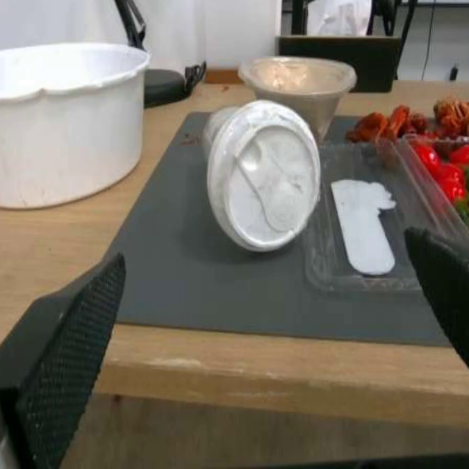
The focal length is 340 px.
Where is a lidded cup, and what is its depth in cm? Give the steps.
Location: (263, 174)
Endpoints: (206, 181), (320, 170)
Size in the image = √((320 - 206)² + (181 - 170)²) = 115 px
Real size ≈ 8.4 cm
Depth = focal length × real size / size in the image = 340 × 8.4 / 115 = 24.8 cm
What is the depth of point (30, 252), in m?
0.287
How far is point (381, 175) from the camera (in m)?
0.355
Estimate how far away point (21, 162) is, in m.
0.309
